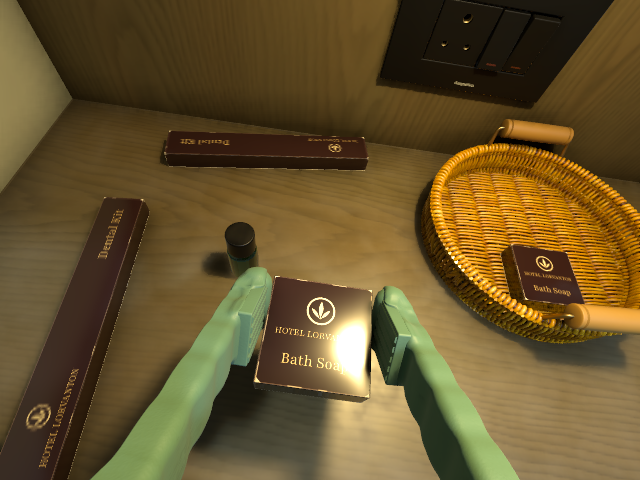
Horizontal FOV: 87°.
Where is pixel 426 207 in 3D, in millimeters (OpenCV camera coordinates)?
(101, -31, 319)

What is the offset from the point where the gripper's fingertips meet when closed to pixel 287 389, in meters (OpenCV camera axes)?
(-0.015, 0.034, -0.019)

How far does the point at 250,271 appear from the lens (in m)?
0.161

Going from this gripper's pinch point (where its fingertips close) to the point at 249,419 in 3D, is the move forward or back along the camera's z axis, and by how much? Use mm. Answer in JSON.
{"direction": "forward", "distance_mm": 53}

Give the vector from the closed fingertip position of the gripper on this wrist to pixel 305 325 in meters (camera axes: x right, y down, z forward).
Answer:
(-0.007, 0.007, -0.009)

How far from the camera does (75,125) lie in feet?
1.134

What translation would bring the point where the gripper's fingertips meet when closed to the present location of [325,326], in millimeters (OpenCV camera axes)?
(2, 8, -8)

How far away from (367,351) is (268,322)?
0.050 m

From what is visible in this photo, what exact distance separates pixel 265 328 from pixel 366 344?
0.049 metres

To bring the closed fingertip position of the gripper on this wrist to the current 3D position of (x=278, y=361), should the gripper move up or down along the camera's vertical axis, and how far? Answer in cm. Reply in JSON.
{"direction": "down", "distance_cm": 2.1}

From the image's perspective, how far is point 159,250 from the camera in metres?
0.283

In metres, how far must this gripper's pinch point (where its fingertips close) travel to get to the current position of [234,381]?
0.109

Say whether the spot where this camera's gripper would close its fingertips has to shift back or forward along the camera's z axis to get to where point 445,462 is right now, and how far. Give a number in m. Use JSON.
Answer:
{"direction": "back", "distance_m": 0.075}

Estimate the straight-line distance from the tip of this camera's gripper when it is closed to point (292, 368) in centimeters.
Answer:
3.4

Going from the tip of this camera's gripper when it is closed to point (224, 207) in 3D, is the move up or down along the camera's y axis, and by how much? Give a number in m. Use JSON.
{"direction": "up", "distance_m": 0.065}

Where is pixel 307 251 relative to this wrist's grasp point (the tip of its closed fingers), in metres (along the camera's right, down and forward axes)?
(-0.012, -0.024, 0.126)

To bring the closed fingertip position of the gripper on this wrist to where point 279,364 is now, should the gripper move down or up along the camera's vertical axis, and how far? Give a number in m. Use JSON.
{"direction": "down", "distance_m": 0.022}

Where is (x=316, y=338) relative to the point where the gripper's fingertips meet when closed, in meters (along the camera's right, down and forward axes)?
(-0.002, 0.013, -0.012)

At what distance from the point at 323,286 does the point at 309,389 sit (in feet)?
0.166

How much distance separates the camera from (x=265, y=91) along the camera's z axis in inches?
13.37
